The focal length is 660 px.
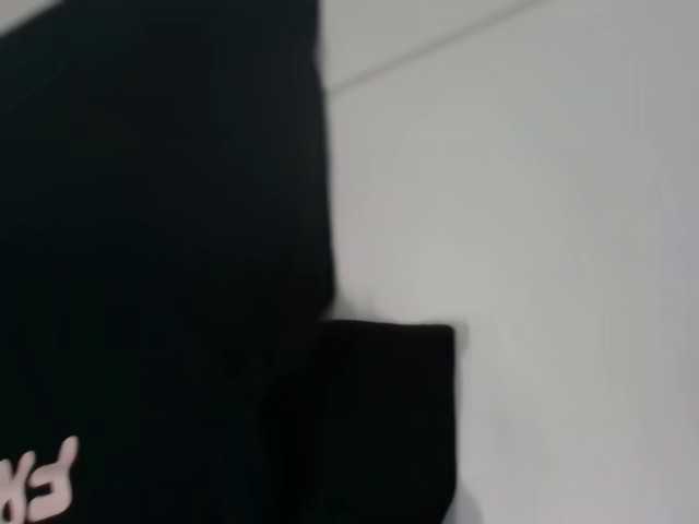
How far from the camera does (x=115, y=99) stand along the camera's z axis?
1.756ft

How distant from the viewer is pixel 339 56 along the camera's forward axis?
43.3 centimetres

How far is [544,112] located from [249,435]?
8.96 inches

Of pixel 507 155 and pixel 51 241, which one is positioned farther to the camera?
pixel 51 241

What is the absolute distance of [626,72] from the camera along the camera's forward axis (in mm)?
331

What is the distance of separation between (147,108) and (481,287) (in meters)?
0.32

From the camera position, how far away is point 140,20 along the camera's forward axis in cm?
56.3

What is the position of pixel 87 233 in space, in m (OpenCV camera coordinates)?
(-0.194, -0.023, 0.483)

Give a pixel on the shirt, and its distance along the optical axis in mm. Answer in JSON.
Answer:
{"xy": [164, 217], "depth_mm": 452}

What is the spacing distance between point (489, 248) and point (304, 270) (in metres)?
0.11

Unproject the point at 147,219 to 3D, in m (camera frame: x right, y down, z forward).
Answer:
(-0.143, -0.030, 0.458)

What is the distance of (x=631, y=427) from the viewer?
0.27m

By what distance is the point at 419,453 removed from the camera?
0.993 feet

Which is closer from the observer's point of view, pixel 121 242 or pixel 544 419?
pixel 544 419

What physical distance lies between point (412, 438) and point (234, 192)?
0.21 metres

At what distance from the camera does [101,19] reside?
1.950 feet

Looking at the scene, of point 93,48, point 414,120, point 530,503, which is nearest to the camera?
point 530,503

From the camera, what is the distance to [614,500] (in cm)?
26.0
